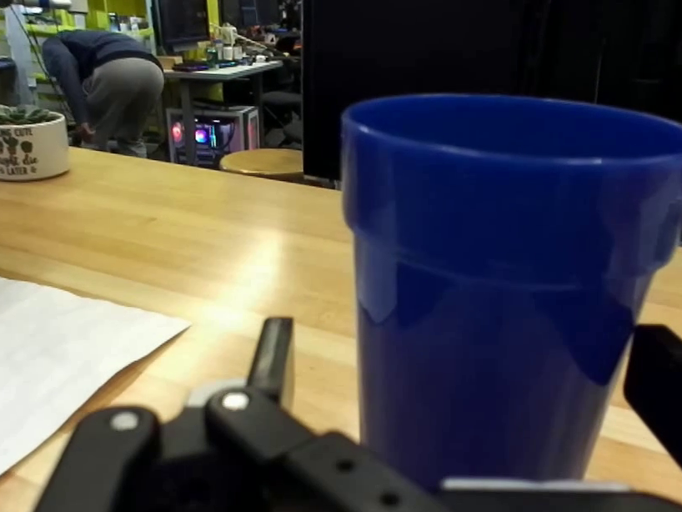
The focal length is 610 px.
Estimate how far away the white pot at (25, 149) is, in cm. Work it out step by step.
True span ~ 5.6 cm
Opposite edges: (21, 125), (30, 179)
Span in pixels = sqrt((30 - 21)**2 + (179 - 125)**2) = 55 px
Depth = focal length * true span / span in pixels = 610 * 5.6 / 55 = 62.1 cm
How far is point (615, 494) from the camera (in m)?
0.094
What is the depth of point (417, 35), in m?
1.100
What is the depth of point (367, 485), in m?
0.085
